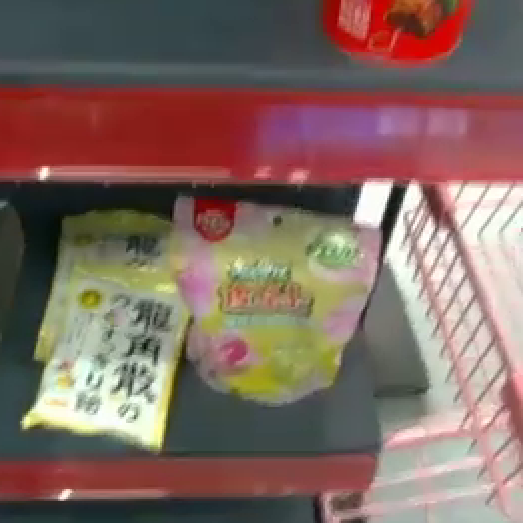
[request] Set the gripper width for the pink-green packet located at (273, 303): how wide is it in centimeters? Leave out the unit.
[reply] 15.3
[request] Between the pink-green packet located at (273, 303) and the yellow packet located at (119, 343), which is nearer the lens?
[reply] pink-green packet
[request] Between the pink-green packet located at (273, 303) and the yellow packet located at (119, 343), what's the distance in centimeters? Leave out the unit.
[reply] 17.4
